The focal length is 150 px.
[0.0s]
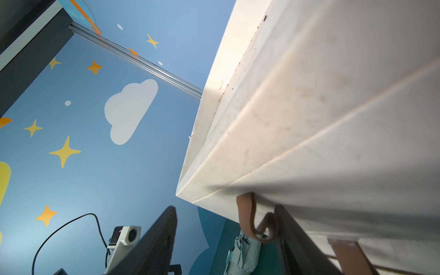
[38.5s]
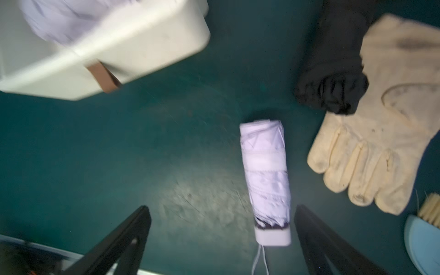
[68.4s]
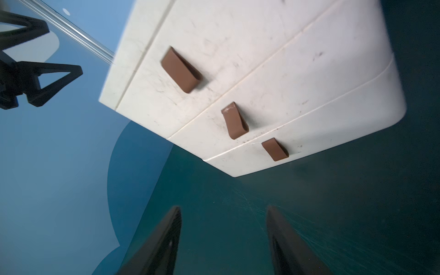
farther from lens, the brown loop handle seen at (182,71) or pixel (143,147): Pixel (143,147)
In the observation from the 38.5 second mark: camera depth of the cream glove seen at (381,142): 23 centimeters
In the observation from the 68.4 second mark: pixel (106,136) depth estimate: 59 centimeters
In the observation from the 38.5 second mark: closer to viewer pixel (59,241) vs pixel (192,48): Pixel (192,48)
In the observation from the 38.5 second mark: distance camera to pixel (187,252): 29 centimeters
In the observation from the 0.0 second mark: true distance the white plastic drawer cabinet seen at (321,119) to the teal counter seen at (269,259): 41 centimeters
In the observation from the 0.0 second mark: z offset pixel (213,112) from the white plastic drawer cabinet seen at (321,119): 23 centimeters
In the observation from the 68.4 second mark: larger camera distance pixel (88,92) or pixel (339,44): Pixel (88,92)
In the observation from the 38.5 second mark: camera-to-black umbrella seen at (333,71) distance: 21 centimeters
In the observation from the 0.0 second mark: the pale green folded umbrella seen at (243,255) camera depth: 36 centimeters
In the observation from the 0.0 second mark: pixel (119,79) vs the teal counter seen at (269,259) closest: The teal counter seen at (269,259)
